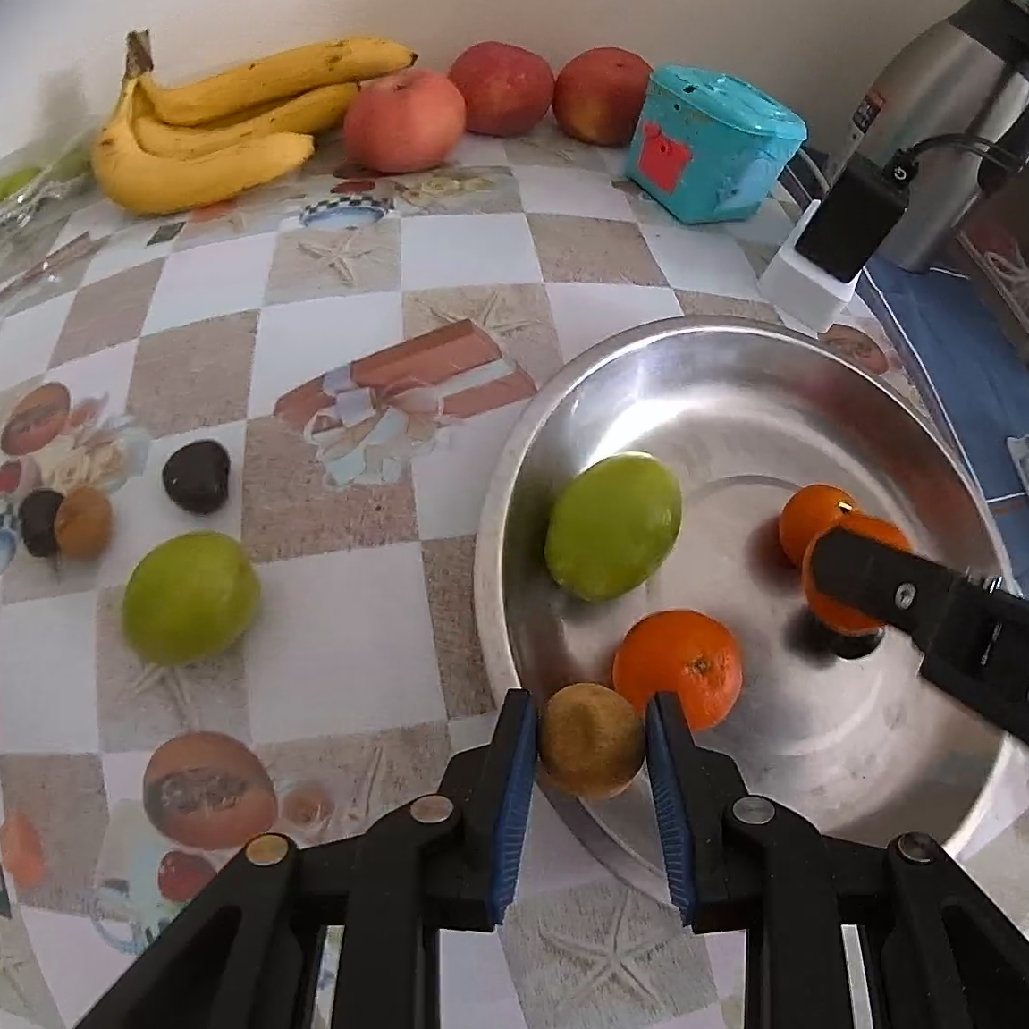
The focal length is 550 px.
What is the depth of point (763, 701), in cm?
18.9
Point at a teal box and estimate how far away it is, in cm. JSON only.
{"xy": [712, 142], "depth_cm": 22.7}
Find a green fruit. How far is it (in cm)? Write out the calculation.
Position in the image: (612, 526)
Endpoints: (560, 585), (664, 467)
Size in the image = √((664 - 560)² + (585 - 467)²) = 157 px
Physical size ≈ 5.0 cm
Distance from the camera = focal length × physical size / size in the image = 550 × 5.0 / 157 = 17.5 cm
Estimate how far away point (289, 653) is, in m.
0.159
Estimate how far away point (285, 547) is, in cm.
17.1
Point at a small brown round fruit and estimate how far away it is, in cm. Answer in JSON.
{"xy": [587, 728], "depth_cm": 11.4}
